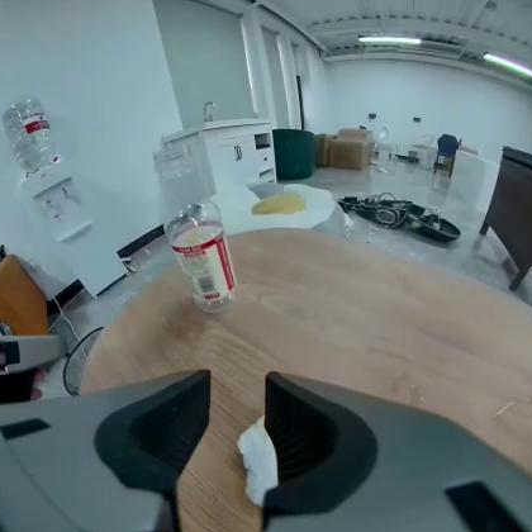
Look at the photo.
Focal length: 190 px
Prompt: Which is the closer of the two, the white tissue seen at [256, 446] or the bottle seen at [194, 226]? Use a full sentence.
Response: Of the white tissue seen at [256, 446] and the bottle seen at [194, 226], the lower depth value goes to the white tissue.

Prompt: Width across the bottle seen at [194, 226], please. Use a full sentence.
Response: The bottle seen at [194, 226] measures 0.061 m across.

